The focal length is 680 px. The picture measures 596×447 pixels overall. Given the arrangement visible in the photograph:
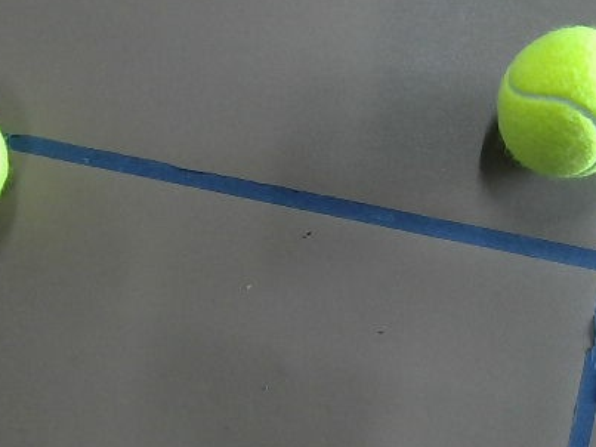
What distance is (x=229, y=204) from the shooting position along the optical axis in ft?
1.227

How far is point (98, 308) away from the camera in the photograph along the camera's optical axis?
376mm

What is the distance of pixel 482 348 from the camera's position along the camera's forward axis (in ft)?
1.130

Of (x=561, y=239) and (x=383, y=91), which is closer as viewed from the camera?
(x=561, y=239)

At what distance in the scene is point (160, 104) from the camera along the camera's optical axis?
0.387m

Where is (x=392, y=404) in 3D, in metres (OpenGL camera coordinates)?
(0.049, -0.094, -0.347)

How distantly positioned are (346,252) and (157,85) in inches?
5.53

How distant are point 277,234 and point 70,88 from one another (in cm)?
14.4

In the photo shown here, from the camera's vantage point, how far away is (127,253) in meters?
0.378

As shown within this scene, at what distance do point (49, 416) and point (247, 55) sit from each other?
224 millimetres

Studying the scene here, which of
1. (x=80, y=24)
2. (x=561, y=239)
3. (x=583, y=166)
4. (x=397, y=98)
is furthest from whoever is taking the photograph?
(x=80, y=24)

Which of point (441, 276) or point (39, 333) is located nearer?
point (441, 276)

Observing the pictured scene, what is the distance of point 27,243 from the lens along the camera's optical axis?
387 mm

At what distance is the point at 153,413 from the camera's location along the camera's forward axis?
363 mm

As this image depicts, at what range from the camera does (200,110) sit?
38.4 centimetres

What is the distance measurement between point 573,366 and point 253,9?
10.06 inches

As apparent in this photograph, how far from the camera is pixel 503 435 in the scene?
0.337 metres

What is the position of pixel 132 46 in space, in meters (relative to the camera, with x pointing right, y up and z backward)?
(-0.092, 0.098, -0.394)

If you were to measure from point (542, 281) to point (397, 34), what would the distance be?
6.01 inches

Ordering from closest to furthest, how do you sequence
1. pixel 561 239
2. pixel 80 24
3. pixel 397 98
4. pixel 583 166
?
1. pixel 583 166
2. pixel 561 239
3. pixel 397 98
4. pixel 80 24

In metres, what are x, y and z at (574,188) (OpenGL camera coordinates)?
(0.143, 0.018, -0.349)

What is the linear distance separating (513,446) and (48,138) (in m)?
0.301
